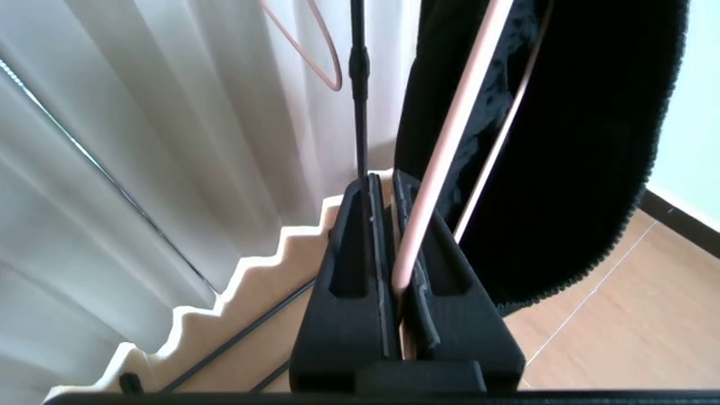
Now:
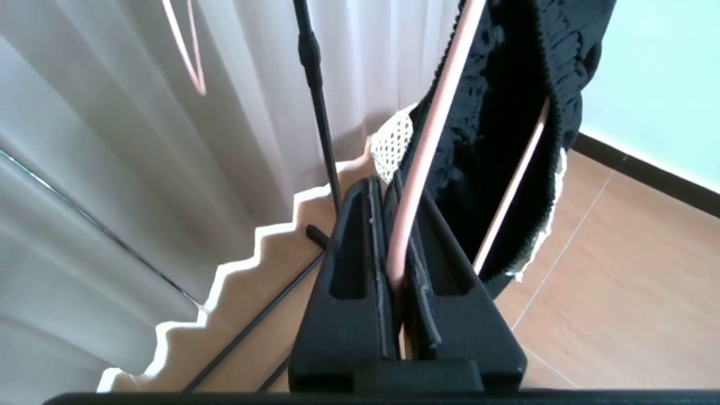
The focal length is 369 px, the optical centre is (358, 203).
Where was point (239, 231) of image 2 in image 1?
[263, 226]
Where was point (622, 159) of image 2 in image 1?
[668, 210]
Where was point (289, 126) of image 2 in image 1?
[328, 132]
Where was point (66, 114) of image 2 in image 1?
[123, 99]
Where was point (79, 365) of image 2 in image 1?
[94, 333]
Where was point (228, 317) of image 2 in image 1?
[243, 309]
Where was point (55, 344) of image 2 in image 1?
[80, 311]
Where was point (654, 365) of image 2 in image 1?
out of view
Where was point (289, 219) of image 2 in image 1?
[316, 223]
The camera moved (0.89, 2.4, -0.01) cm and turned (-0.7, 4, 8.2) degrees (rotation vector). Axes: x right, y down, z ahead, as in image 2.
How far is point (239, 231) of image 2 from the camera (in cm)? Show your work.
Match in image 1: (263, 226)
Lens distortion: small
With the camera's turn undone = (263, 226) rotated by (0.7, -4, -8.2) degrees = (239, 237)
Disparity in y = 237 - 231 = 6 px, too small to triangulate
Depth by eye ≈ 122.5 cm
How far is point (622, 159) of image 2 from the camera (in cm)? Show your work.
Match in image 1: (668, 210)
Lens distortion: small
With the camera's turn undone = (668, 210) rotated by (0.7, -4, -8.2) degrees = (624, 165)
Disparity in y = 165 - 159 = 6 px, too small to triangulate
Depth by eye ≈ 142.7 cm
